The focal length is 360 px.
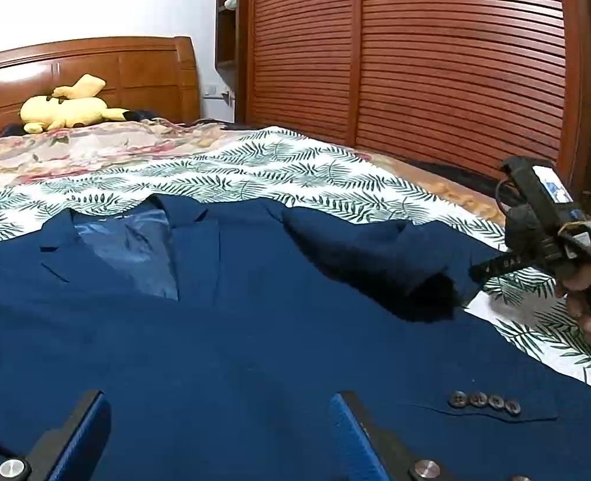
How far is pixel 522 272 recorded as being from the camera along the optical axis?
16.74 inches

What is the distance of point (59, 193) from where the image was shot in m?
0.56

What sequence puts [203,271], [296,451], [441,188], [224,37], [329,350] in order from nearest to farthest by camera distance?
[296,451] < [329,350] < [203,271] < [441,188] < [224,37]

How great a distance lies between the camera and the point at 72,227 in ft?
1.23

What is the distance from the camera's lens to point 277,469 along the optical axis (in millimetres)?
139

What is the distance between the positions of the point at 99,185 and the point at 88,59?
1247 millimetres

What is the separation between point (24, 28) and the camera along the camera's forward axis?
3.836ft

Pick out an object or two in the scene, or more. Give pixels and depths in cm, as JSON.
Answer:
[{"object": "floral quilt", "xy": [88, 147], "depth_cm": 108.8}, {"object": "navy blue suit jacket", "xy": [228, 357], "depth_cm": 20.6}, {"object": "yellow plush toy", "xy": [71, 109], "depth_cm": 122.7}, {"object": "slatted wardrobe", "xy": [433, 30], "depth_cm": 83.7}]

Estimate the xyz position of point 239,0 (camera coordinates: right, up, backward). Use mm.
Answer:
(-193, 1186, -1479)

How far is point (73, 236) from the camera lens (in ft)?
1.18

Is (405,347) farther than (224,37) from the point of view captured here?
No

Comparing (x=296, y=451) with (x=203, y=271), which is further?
(x=203, y=271)

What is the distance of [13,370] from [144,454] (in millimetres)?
104

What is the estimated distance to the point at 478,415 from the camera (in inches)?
7.18

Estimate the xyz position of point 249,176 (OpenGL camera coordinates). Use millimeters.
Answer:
(-85, 124, -692)

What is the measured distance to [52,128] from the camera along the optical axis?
1175 millimetres

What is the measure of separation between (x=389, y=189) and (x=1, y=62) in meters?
1.72

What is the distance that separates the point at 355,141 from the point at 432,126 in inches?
11.91
